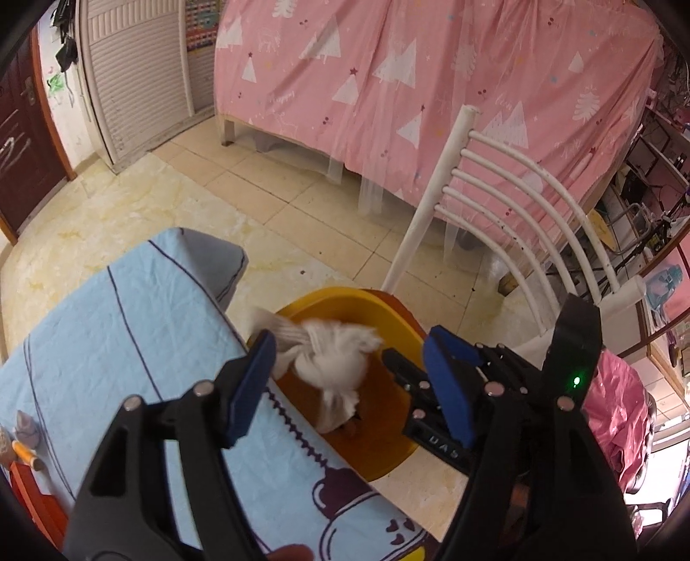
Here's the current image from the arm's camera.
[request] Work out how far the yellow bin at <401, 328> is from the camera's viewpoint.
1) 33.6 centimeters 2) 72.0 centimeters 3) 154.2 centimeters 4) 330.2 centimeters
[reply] 1
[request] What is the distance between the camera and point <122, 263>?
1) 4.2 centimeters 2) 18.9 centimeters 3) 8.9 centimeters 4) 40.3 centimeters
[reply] 2
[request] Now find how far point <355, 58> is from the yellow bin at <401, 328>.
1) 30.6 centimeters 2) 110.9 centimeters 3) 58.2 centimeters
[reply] 2
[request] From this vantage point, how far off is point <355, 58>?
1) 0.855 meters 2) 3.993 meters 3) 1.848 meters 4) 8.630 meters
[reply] 1
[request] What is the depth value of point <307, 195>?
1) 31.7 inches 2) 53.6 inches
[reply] 2
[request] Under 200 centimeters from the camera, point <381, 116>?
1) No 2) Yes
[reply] 2
